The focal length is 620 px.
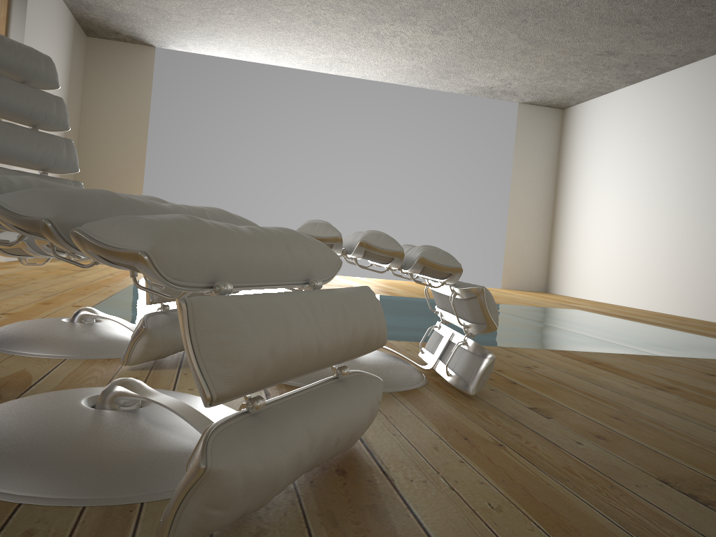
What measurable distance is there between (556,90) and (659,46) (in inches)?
69.8

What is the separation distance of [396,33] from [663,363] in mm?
4306

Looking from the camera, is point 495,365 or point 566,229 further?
point 566,229

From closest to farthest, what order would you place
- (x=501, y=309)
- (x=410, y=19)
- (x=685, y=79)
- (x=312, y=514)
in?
(x=312, y=514)
(x=501, y=309)
(x=410, y=19)
(x=685, y=79)

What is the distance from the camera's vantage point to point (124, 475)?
867 millimetres

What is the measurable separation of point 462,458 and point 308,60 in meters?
6.51

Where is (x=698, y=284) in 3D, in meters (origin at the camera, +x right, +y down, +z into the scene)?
(3.13, 0.32, 5.69)

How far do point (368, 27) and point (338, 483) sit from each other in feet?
18.0

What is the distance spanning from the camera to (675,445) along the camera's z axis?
1378 mm

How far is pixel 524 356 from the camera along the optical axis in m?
2.46

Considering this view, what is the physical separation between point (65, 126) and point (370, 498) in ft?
6.19

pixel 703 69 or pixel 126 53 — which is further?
pixel 126 53

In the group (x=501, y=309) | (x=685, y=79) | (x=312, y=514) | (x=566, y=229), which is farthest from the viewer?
(x=566, y=229)

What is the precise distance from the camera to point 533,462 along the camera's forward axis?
1167 millimetres

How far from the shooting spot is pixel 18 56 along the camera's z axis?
6.76ft

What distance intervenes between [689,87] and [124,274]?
215 inches

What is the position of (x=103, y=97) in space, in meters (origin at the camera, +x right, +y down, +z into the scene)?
(-2.87, -1.72, 7.01)

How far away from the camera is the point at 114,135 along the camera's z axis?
23.1 feet

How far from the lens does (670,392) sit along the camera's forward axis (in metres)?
1.99

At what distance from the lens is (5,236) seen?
66.4 inches

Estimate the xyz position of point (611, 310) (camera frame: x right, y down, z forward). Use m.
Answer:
(2.35, 0.56, 5.75)

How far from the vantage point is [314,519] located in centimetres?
84

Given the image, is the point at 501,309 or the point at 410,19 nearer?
the point at 501,309
